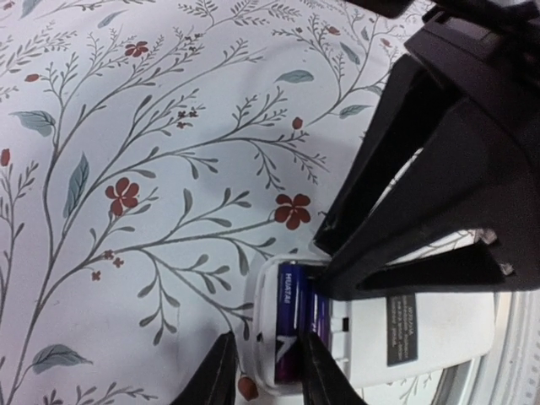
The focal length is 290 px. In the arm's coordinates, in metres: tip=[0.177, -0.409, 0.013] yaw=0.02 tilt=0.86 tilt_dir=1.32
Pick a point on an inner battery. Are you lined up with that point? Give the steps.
Inner battery: at (302, 310)
Where the gripper would land if lowered straight down: (268, 344)
Offset right in the image ≈ 0.011 m
Offset up in the image ≈ 0.013 m
Image right, in the arm's axes = (cos(yaw), sin(yaw)) = (cos(0.02), sin(0.02)) = (1.000, 0.020)
Image up, in the arm's axes = (-sin(yaw), cos(yaw)) = (-0.020, 1.000)
Move = offset right · image right + offset up · image up = 0.011 · (1.000, 0.020) + 0.013 · (-0.020, 1.000) = (0.011, 0.013) m
Target = tip + move = (0.177, -0.409) + (0.011, 0.013) = (0.188, -0.396) m
Distance to move = √(0.011² + 0.013²) = 0.017 m
Lined up (within 0.02 m)? 0.017 < 0.02, so yes
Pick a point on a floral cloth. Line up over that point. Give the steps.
Floral cloth: at (182, 135)
Where the gripper would land if lowered straight down: (268, 344)
Offset right in the image ≈ -0.036 m
Offset up in the image ≈ 0.087 m
Image right, in the arm's axes = (cos(yaw), sin(yaw)) = (cos(0.02), sin(0.02)) = (1.000, 0.020)
Image up, in the arm's axes = (-sin(yaw), cos(yaw)) = (-0.020, 1.000)
Move = offset right · image right + offset up · image up = -0.036 · (1.000, 0.020) + 0.087 · (-0.020, 1.000) = (-0.038, 0.086) m
Target = tip + move = (0.177, -0.409) + (-0.038, 0.086) = (0.139, -0.323) m
Distance to move = √((-0.038)² + 0.086²) = 0.094 m
Lined up before moving (within 0.02 m)? 0.094 ≥ 0.02, so no
